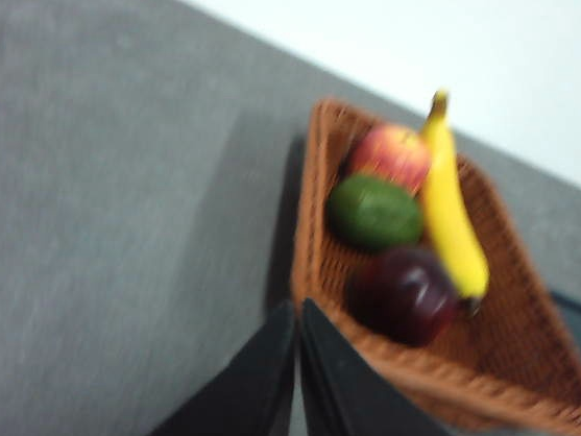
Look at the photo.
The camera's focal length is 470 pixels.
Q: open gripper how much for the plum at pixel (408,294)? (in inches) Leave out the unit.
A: 2.3
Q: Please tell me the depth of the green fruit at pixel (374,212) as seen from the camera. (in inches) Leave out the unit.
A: 13.6
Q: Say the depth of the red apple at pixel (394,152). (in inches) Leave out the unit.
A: 15.6
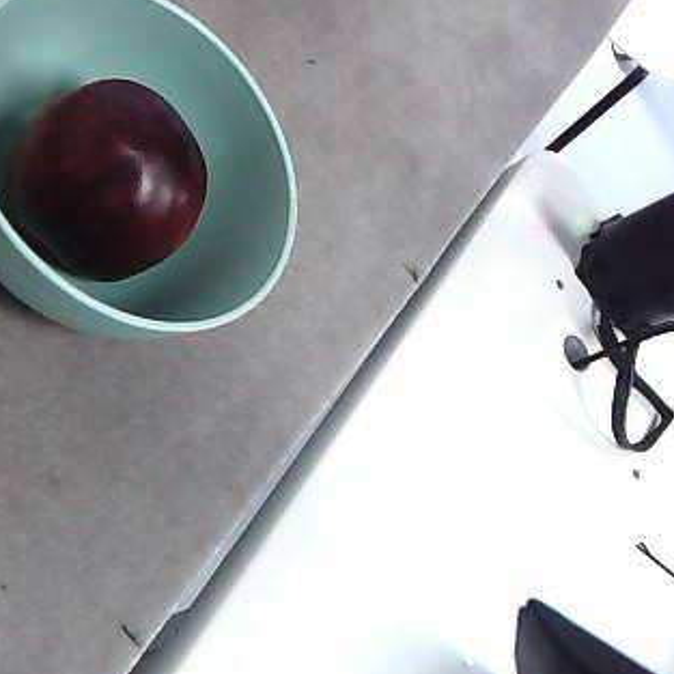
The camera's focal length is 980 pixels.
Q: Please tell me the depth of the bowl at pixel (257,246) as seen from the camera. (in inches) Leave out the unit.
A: 13.1
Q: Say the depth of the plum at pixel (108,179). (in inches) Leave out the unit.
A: 11.7
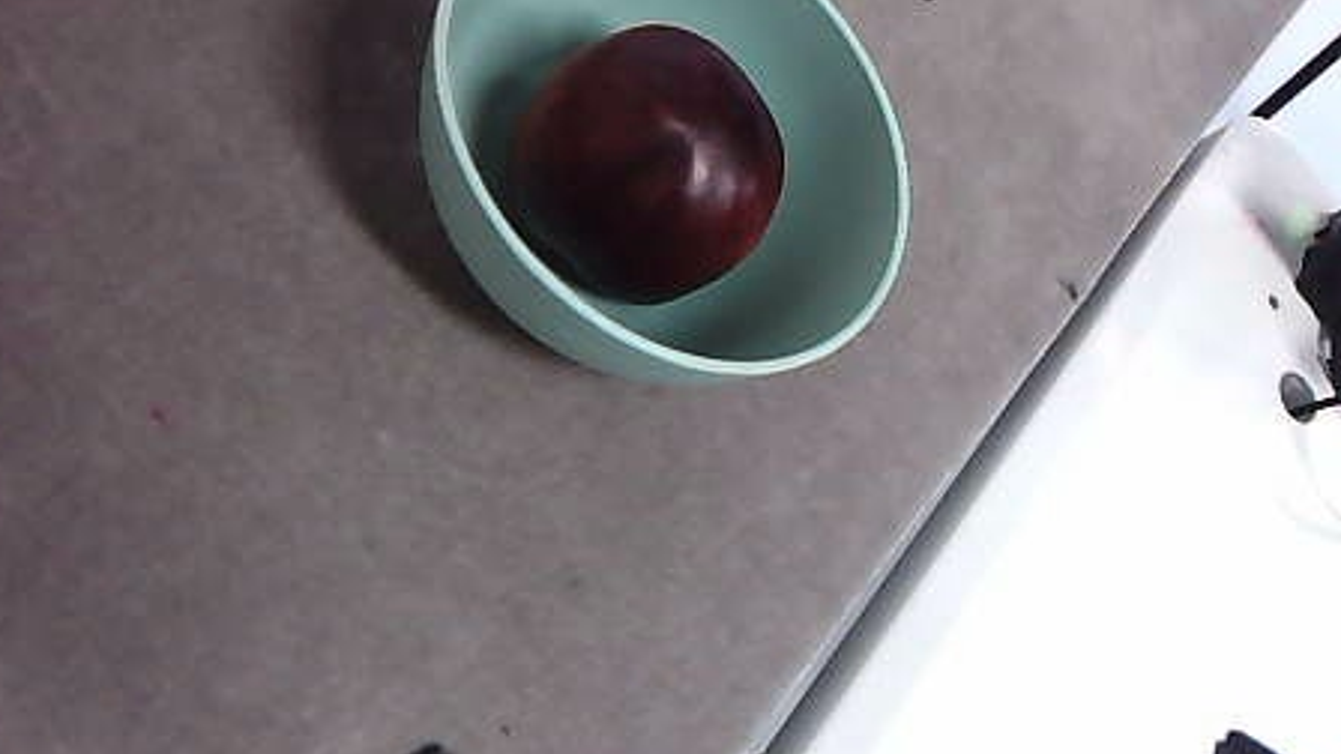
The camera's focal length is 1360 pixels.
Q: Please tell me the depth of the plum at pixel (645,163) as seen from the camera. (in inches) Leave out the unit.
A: 11.7
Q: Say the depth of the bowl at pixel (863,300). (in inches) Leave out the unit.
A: 12.6
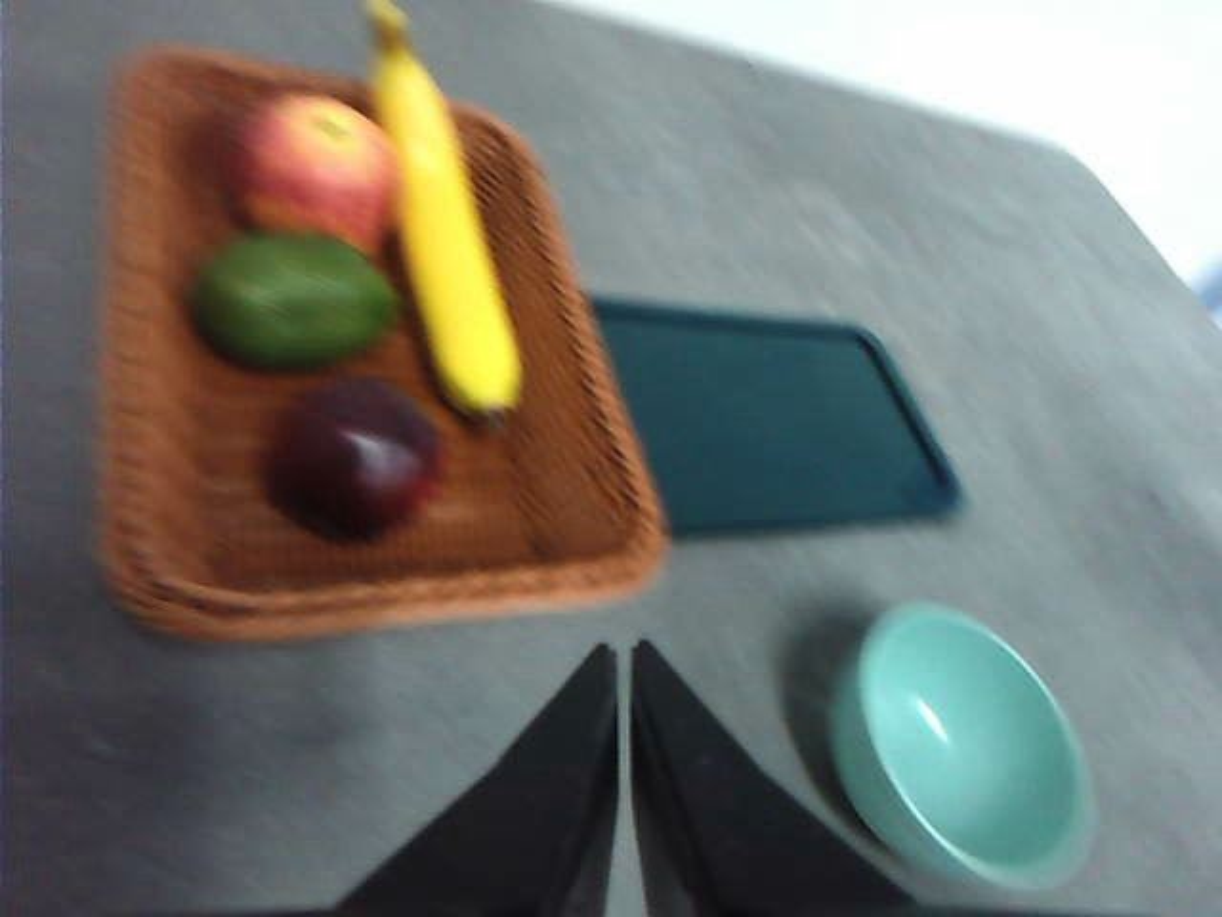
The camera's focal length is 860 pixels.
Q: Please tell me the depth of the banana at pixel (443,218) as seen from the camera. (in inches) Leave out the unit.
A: 16.1
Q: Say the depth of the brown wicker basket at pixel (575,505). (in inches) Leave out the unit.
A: 14.7
